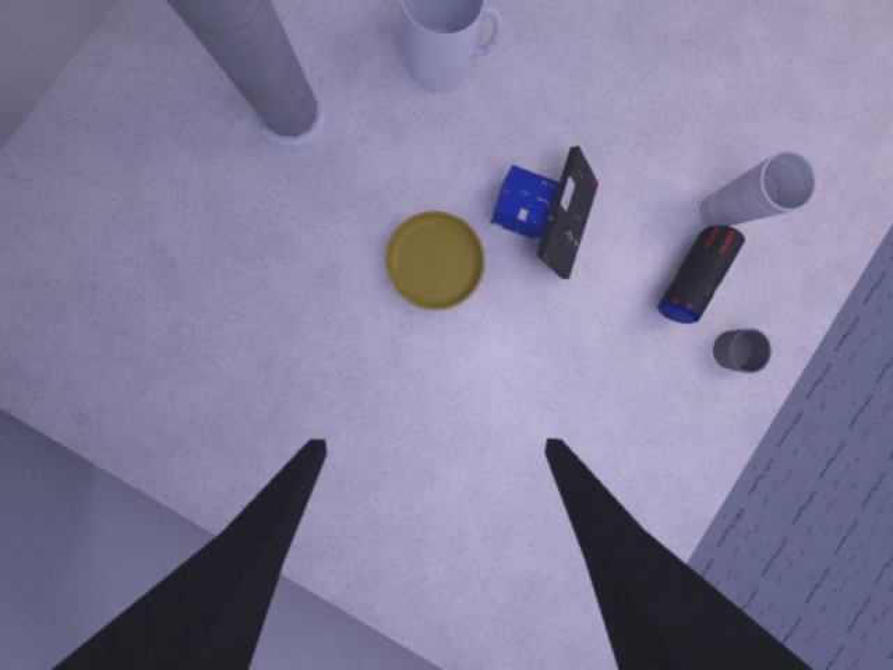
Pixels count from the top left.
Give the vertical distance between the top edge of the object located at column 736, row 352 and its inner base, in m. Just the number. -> 0.023
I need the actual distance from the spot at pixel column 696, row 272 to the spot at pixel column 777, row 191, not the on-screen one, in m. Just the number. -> 0.147
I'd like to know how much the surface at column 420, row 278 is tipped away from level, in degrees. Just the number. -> 0
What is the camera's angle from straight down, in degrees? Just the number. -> 5
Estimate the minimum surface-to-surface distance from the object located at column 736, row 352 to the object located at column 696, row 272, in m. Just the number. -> 0.062
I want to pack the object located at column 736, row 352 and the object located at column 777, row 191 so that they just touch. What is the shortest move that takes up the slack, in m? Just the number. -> 0.147
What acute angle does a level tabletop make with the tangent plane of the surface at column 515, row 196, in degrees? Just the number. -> 0
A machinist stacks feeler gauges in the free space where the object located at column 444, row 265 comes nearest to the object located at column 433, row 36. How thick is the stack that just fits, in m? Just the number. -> 0.168
